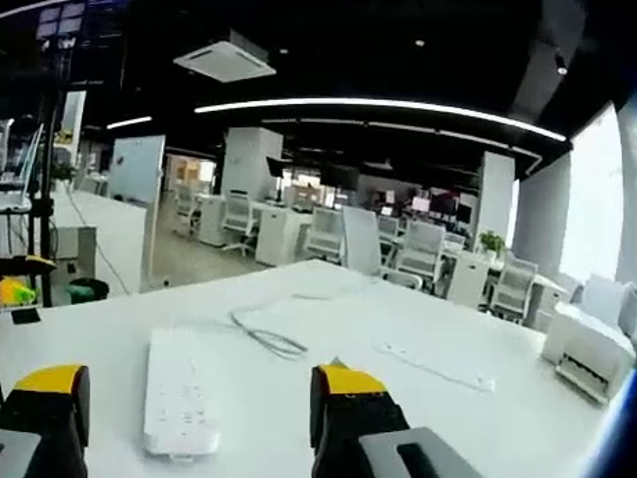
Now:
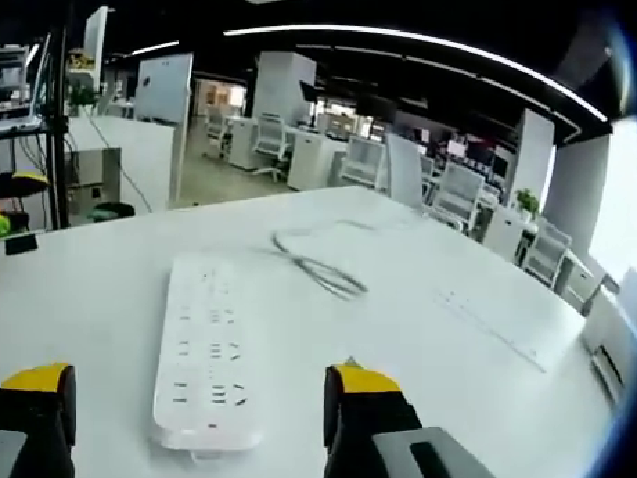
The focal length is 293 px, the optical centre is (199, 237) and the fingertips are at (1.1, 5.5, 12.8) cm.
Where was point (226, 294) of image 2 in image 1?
[192, 357]
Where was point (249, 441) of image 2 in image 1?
[210, 447]
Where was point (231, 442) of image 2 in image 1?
[198, 446]
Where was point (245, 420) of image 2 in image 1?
[206, 432]
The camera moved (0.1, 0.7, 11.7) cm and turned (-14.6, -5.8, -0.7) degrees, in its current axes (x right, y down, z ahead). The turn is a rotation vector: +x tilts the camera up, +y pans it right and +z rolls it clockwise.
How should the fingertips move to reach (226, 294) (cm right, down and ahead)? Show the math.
Same point in image 1: (192, 357)
Lens distortion: too large to triangulate
Depth ≈ 28.1 cm
Right of the camera = (x − centre x) × depth ÷ focal length = (226 − 199) × 28.1 ÷ 293 = 2.6 cm
Down from the camera = (y − centre y) × depth ÷ focal length = (294 − 237) × 28.1 ÷ 293 = 5.5 cm
From the fingertips = (right, down, depth) − fingertips = (2.6, 5.5, 28.1) − (1.1, 5.5, 12.8) = (1.5, 0.0, 15.3) cm
Would closing now pinch that exact spot? no
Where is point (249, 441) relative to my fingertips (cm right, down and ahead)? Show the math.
Same point in image 1: (210, 447)
Lens distortion: too large to triangulate
Depth ≈ 14.8 cm
Right of the camera ≈ 3.1 cm
Down from the camera ≈ 12.7 cm
From the fingertips = (right, down, depth) − fingertips = (3.1, 12.7, 14.8) − (1.1, 5.5, 12.8) = (2.0, 7.2, 2.0) cm
Would closing now pinch that exact spot? no
